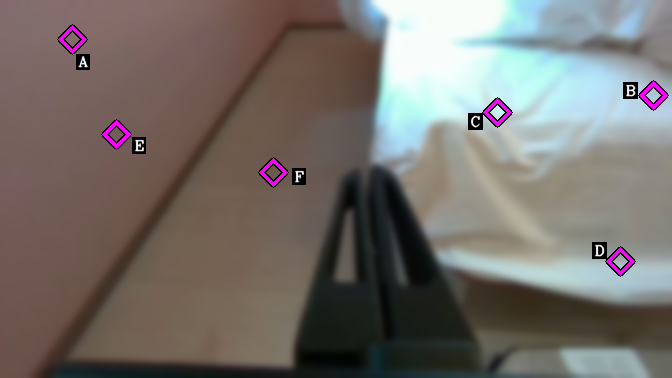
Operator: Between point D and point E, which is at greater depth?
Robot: That's point E.
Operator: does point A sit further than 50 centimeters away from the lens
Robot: Yes.
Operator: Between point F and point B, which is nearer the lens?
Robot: I'd say point B.
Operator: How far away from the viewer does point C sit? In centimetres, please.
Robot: Close to 42.3 centimeters.
